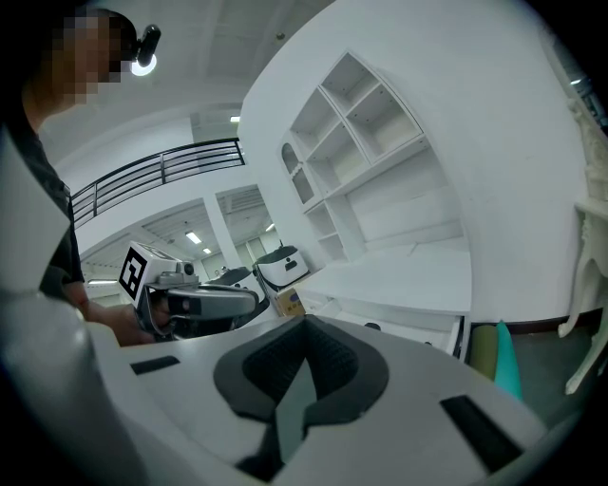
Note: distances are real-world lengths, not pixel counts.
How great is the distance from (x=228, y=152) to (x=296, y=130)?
2.416 metres

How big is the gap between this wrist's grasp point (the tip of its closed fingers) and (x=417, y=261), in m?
0.722

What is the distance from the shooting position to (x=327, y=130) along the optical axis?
969 millimetres

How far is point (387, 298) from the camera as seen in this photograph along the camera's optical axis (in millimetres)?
458

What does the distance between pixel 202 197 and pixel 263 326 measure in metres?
2.695

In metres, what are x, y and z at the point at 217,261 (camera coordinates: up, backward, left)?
(-0.706, -4.861, 3.342)

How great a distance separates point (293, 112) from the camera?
113.3 centimetres

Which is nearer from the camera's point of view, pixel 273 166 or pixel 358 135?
pixel 358 135

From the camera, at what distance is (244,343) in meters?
0.066

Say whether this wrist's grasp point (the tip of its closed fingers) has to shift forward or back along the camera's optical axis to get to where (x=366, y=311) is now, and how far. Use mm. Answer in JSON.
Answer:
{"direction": "forward", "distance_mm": 465}

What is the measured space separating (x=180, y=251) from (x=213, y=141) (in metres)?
3.819

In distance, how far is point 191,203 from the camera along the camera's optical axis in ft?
6.600

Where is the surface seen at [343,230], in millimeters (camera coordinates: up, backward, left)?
(92, -1018, -274)

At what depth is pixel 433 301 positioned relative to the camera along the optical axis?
0.322 metres

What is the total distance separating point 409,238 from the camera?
0.807 m

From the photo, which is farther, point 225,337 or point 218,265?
point 218,265

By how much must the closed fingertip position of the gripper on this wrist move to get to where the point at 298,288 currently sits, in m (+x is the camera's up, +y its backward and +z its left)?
(-0.271, -0.887, 0.043)

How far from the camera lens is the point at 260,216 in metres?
4.516

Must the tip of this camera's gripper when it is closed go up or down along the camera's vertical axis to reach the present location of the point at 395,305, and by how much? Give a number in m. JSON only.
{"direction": "down", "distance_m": 0.152}

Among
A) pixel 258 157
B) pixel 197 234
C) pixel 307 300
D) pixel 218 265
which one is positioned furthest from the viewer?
pixel 218 265

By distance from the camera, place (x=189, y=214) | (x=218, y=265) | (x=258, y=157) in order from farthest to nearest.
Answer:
(x=218, y=265)
(x=189, y=214)
(x=258, y=157)

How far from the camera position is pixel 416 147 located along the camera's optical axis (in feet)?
1.647

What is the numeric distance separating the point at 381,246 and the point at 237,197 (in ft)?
9.431

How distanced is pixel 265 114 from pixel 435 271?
2.332 metres

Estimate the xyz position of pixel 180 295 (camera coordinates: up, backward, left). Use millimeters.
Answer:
(-62, -130, 146)

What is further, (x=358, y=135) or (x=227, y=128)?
(x=227, y=128)

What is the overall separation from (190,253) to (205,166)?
360.2cm
